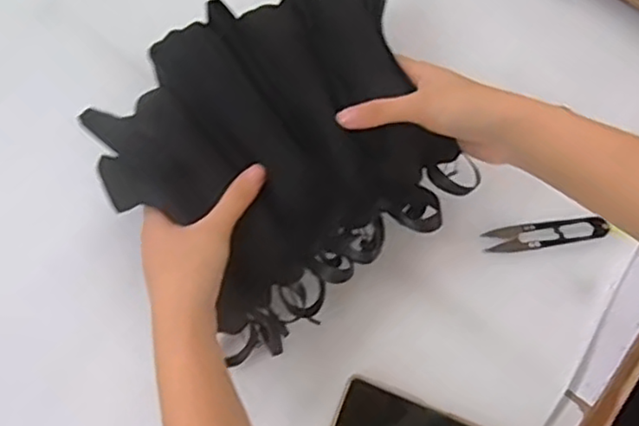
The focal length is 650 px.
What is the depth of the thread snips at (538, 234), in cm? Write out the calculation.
Edges: (482, 237), (607, 222)
Actual span ≈ 10.6 cm
Span in pixels = √((607 - 482)² + (237 - 222)²) = 126 px
Distance = focal length · actual span / span in pixels = 650 · 10.6 / 126 = 54.7 cm
